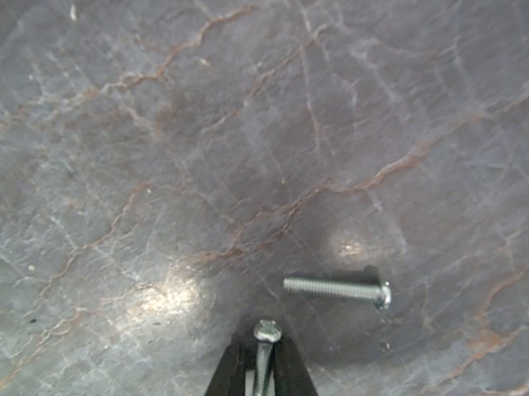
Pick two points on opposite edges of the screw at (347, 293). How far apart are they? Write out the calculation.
Real size ≈ 3.6 cm
Opposite edges: (285, 290), (391, 296)
Size in the image = sqrt((391 - 285)^2 + (296 - 290)^2) = 106 px
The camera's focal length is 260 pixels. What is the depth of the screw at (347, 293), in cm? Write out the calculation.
Distance from the camera = focal length * real size / size in the image = 260 * 3.6 / 106 = 8.8 cm
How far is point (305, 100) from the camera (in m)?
0.07
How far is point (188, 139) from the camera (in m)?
0.08
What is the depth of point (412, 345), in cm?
9.5
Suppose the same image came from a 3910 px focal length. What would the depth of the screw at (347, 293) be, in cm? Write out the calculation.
Distance from the camera = focal length * real size / size in the image = 3910 * 3.6 / 106 = 132.8 cm
